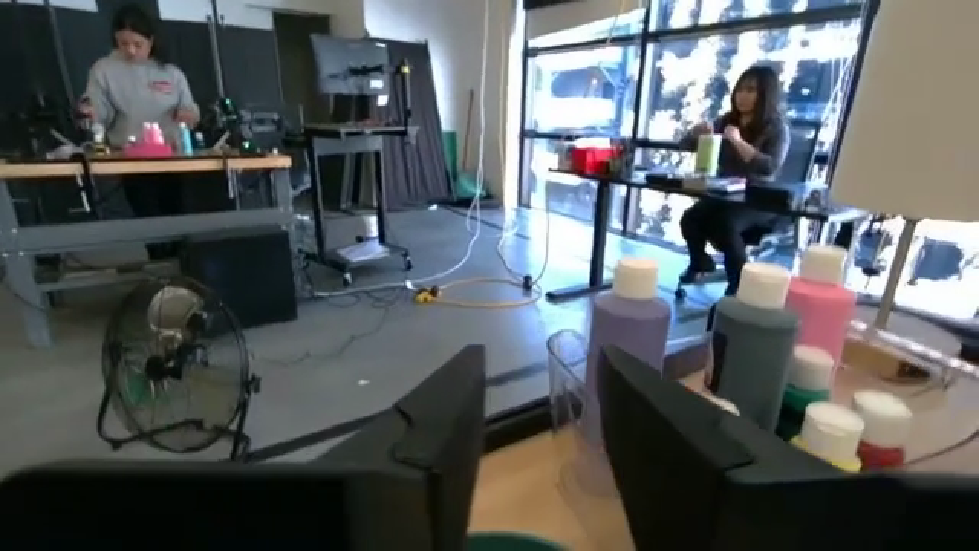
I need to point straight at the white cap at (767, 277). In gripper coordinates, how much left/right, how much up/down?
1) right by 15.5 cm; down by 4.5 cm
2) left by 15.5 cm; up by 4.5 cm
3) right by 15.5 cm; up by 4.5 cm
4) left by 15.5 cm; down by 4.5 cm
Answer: 1)
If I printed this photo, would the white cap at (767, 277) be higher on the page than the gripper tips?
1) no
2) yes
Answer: 2)
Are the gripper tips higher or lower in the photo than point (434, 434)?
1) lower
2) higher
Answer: 2)
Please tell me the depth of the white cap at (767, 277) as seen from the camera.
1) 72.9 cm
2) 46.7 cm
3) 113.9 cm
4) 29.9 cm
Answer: 4)
